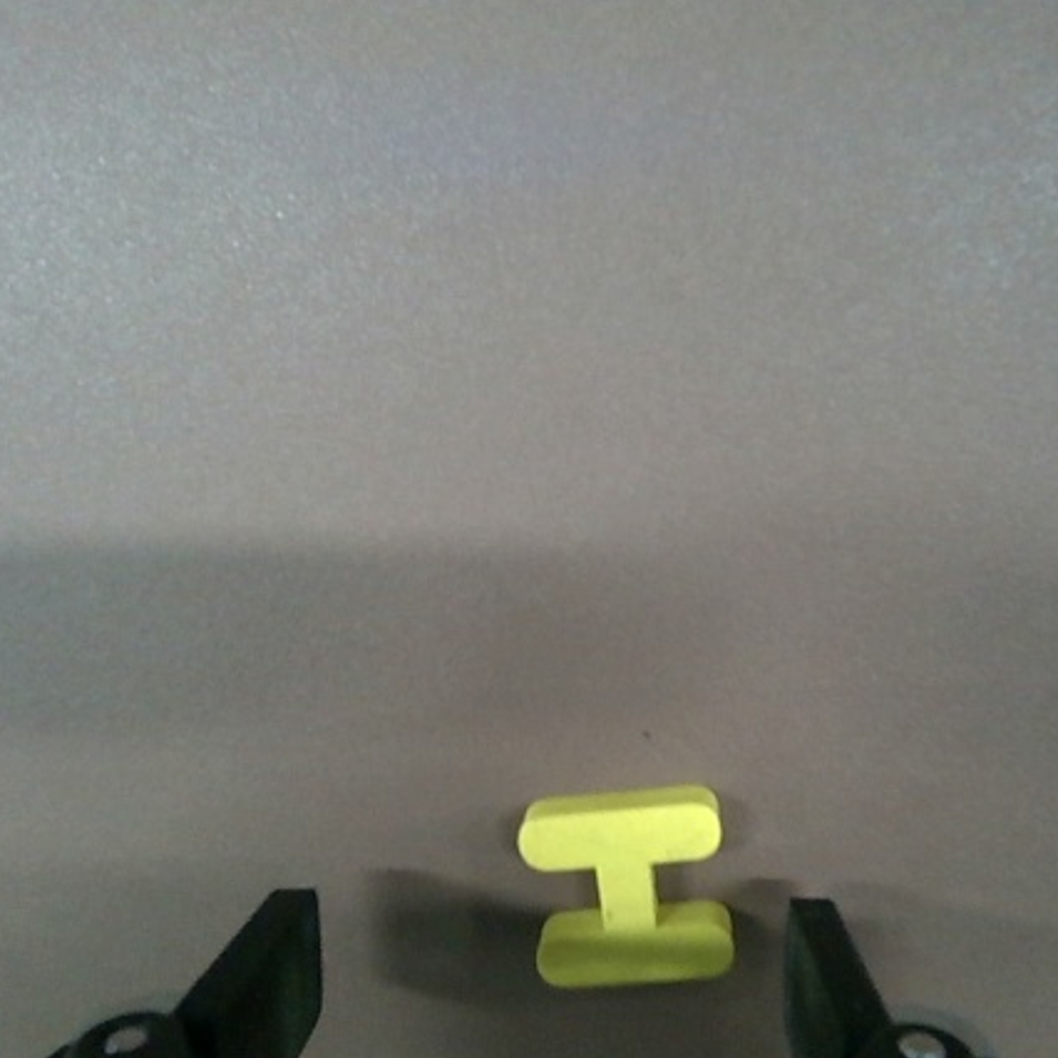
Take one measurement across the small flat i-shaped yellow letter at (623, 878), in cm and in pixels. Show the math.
Physical size ≈ 3.1 cm
Endpoints: (615, 793), (634, 983)
Size in the image = √((634 - 615)² + (983 - 793)²) = 191 px
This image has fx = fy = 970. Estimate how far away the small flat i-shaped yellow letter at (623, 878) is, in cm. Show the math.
Distance = focal length · physical size / size in the image = 970 · 3.1 / 191 = 15.7 cm
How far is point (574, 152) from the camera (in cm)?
13.9
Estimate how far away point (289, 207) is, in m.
0.143
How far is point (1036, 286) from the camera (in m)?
0.138
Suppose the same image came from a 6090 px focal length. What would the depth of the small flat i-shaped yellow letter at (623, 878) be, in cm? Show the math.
Distance = focal length · physical size / size in the image = 6090 · 3.1 / 191 = 98.8 cm
